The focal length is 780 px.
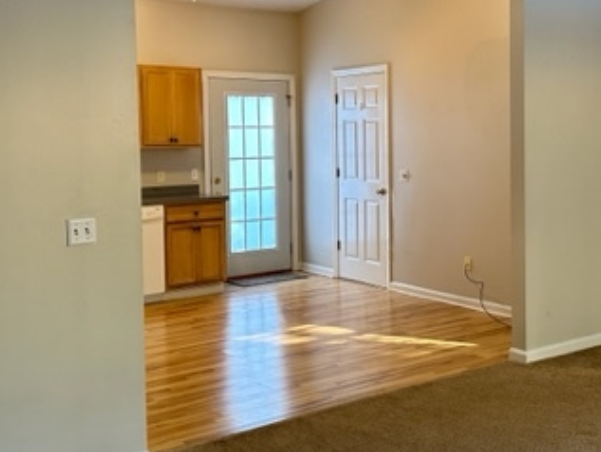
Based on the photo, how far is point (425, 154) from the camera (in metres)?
6.98

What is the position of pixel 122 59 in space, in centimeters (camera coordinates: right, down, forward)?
(-76, -72, 347)

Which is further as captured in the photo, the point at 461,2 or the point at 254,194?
the point at 254,194

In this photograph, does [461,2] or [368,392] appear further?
[461,2]

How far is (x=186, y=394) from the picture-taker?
475 centimetres

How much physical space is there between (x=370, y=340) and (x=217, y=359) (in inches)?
43.4

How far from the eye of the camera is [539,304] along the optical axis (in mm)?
4937

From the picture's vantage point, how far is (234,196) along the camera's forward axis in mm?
8341

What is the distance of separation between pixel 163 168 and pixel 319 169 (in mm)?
1637

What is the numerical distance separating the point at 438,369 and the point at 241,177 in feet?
13.2

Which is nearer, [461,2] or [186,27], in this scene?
[461,2]

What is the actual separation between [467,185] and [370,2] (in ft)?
7.23

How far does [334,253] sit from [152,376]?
11.6ft

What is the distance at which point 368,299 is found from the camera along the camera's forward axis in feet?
23.5

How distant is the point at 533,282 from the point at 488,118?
182 centimetres

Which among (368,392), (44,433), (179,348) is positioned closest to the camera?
(44,433)

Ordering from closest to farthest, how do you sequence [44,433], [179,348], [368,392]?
[44,433] < [368,392] < [179,348]

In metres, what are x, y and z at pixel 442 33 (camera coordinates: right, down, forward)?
(1.24, -1.69, 6.62)

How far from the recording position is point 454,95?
6.56 meters

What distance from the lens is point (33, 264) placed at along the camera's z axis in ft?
11.1

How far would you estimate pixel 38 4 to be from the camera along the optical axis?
10.8 ft

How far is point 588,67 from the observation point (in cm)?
501

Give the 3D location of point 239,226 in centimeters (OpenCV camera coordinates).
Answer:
(-62, 0, 842)
